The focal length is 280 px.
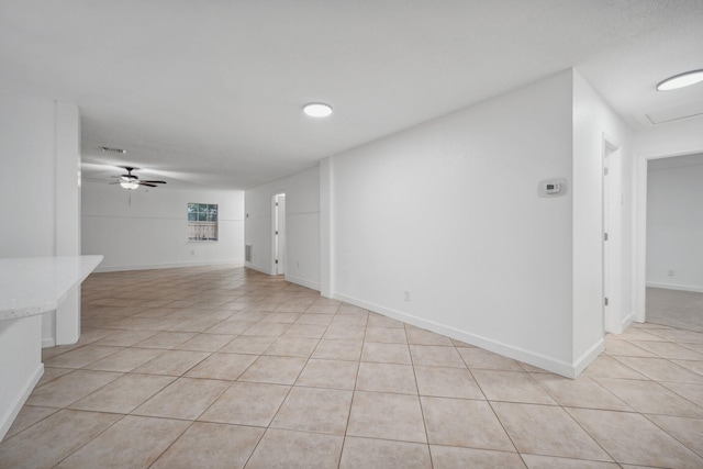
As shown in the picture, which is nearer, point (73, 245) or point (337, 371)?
point (337, 371)

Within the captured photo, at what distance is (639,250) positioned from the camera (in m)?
3.51

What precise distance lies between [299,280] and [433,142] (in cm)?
416

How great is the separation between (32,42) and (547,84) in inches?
148

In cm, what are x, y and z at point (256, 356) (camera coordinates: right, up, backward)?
(-88, -113, -261)

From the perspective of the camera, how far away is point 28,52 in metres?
2.00

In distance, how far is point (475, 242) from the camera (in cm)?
278

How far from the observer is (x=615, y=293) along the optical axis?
3.13 metres

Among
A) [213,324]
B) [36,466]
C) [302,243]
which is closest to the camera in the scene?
[36,466]

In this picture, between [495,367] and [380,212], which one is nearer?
[495,367]

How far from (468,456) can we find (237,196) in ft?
33.0

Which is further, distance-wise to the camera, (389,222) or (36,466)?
(389,222)

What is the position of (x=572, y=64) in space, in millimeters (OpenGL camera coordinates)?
(1666, 1282, -2121)

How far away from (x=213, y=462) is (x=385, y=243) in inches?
114

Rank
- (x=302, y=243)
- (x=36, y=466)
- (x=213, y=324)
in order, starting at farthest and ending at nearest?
(x=302, y=243), (x=213, y=324), (x=36, y=466)

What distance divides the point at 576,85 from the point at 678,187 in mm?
5310

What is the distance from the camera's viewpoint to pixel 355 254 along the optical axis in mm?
4406

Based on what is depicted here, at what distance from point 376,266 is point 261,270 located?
5037mm

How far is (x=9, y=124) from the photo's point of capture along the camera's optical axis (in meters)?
2.61

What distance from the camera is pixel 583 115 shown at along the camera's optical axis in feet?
7.65

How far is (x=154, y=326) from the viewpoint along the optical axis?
135 inches

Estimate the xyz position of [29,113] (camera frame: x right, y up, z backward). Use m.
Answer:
(-3.08, 1.15, -2.69)

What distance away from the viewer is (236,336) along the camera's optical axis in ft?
10.2
